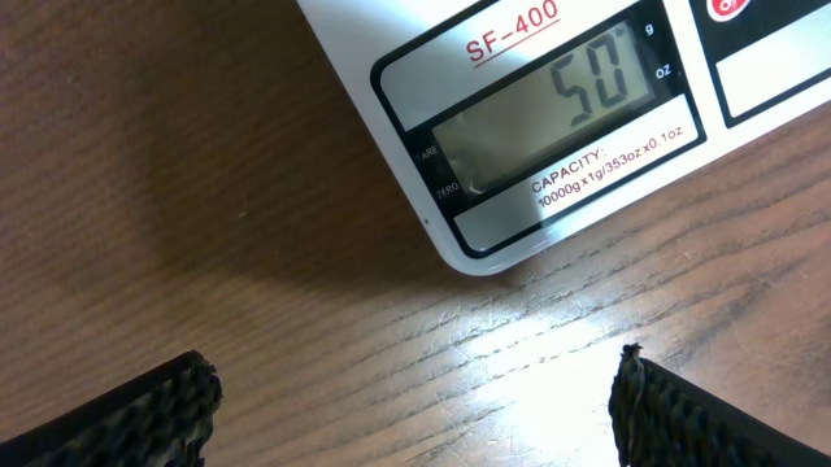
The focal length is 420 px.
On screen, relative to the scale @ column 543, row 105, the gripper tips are lower.
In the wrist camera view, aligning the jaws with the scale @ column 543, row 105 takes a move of 3 centimeters to the right and 6 centimeters up.
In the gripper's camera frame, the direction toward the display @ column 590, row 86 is up.
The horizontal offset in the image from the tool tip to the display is 4 centimeters to the right.
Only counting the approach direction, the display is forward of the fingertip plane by 4 centimeters.
